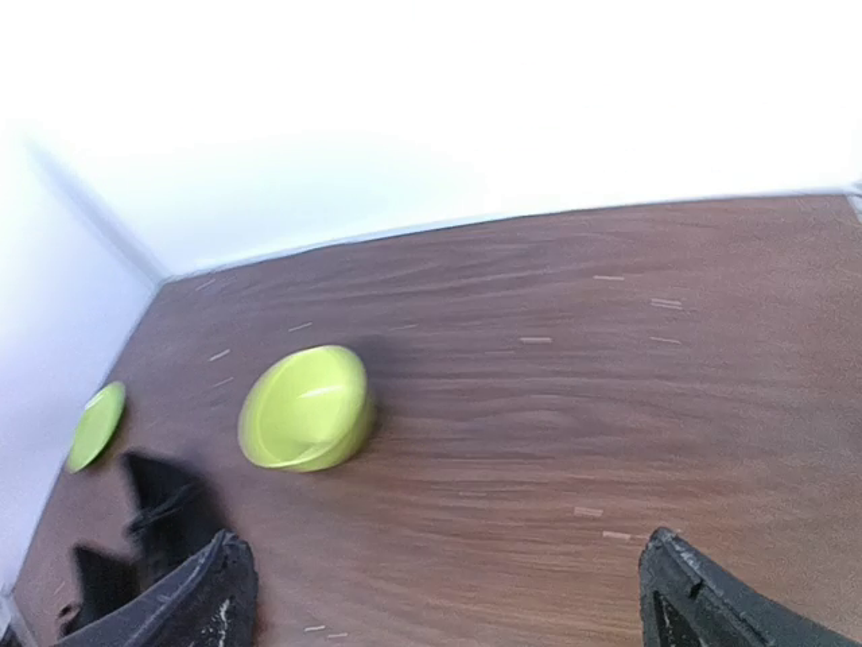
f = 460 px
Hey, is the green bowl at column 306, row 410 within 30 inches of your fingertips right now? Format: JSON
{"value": true}

